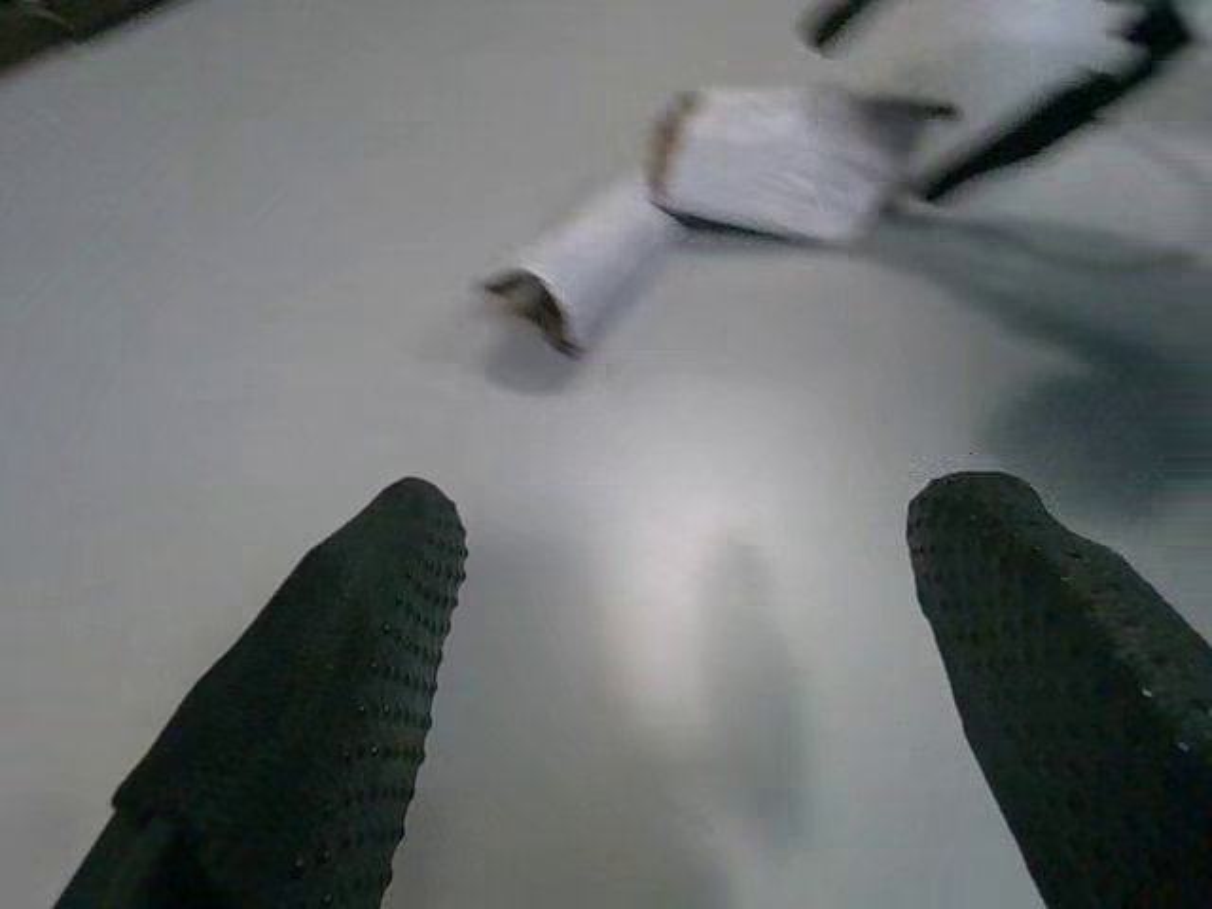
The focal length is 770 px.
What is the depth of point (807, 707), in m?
0.17
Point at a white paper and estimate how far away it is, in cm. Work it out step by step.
Pixel: (591, 264)
Endpoints: (559, 226), (621, 302)
Apparent span = sqrt((621 - 559)**2 + (302 - 226)**2) = 98 px
True span ~ 3.5 cm
Depth = focal length * true span / apparent span = 770 * 3.5 / 98 = 27.5 cm
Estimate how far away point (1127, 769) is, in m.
0.06
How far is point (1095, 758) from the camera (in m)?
0.06
